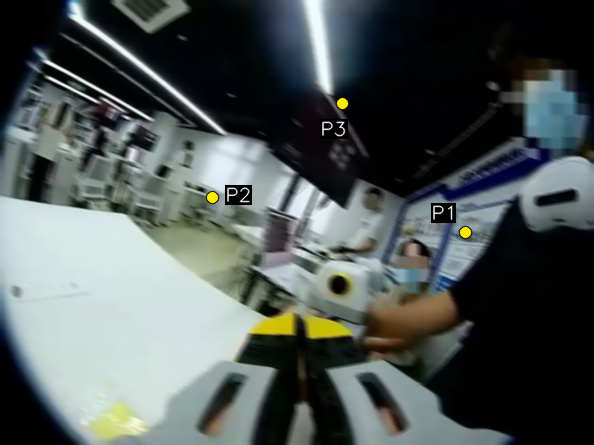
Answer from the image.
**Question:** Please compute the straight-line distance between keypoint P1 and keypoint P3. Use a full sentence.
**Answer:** Measured in 3D, the distance from keypoint P1 to keypoint P3 is 2.24 m.

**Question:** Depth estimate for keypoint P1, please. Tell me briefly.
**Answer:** From the lens, keypoint P1 is about 1.53 m away.

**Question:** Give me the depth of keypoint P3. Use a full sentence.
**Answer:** The camera's distance to keypoint P3 comes out to 2.31 m.

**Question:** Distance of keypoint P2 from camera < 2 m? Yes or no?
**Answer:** No.

